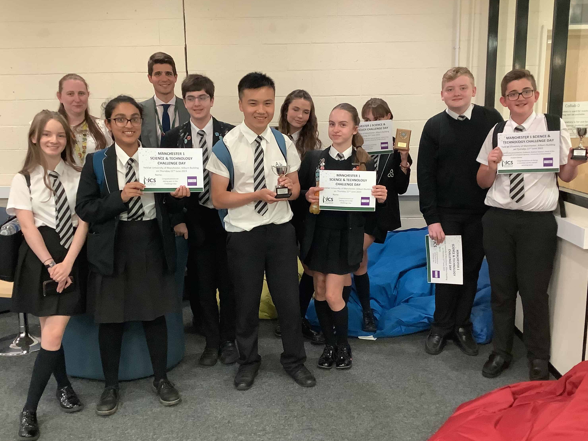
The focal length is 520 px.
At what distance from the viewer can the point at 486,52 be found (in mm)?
4369

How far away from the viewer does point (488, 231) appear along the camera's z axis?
280 centimetres

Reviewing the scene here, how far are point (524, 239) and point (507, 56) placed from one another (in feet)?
6.64

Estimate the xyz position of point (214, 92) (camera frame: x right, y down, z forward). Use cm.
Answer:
(-58, -93, 381)

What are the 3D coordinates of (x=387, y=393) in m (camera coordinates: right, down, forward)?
(0.48, 0.89, 2.69)

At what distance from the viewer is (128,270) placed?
2484mm

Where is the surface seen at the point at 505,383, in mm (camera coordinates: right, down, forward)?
(1109, 855, 2726)

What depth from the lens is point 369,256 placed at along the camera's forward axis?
169 inches

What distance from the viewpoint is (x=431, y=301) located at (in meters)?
3.59

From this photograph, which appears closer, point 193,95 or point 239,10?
point 193,95

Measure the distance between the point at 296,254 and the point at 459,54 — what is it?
2701 millimetres

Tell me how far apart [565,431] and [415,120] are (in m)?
3.18

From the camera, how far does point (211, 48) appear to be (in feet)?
14.7

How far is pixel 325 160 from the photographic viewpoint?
2.80 metres

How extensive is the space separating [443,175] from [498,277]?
651 mm

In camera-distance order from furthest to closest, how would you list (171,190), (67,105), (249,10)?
1. (249,10)
2. (67,105)
3. (171,190)

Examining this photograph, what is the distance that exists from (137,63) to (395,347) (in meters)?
3.15

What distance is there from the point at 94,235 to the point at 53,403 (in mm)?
949

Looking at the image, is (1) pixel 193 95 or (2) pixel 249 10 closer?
(1) pixel 193 95

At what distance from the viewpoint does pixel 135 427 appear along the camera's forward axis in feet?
7.97

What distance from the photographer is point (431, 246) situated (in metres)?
3.06

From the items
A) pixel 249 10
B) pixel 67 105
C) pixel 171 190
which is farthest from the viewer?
pixel 249 10

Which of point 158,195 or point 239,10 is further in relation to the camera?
point 239,10
